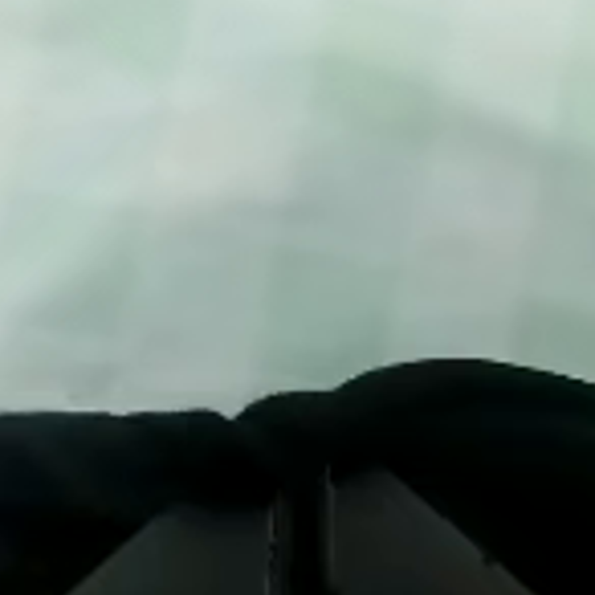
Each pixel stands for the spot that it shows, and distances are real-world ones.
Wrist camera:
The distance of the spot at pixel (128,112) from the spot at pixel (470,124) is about 10.4 centimetres.
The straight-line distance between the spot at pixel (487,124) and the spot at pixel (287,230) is 7.2 centimetres.
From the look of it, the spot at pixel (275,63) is 29.0 centimetres from the camera.
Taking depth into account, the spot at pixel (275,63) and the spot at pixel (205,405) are 10.3 centimetres apart.
